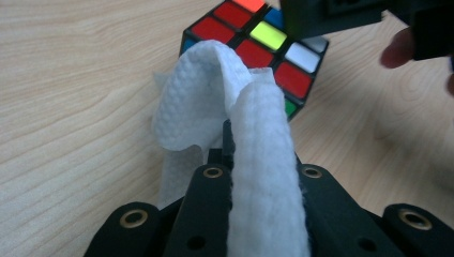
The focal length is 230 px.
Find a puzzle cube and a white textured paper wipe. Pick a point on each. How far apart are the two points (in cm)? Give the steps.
Puzzle cube: at (243, 24), depth ≈ 10.6 cm
White textured paper wipe: at (212, 80), depth ≈ 8.8 cm
Gap across the image ≈ 3.3 cm
Depth gap = 10.6 − 8.8 = 1.8 cm
Straight-line distance = √(gap across the image² + depth gap²) = √(3.3² + 1.8²) = 3.8 cm
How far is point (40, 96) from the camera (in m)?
0.12
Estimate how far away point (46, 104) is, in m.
0.12
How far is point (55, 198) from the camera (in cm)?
9.8
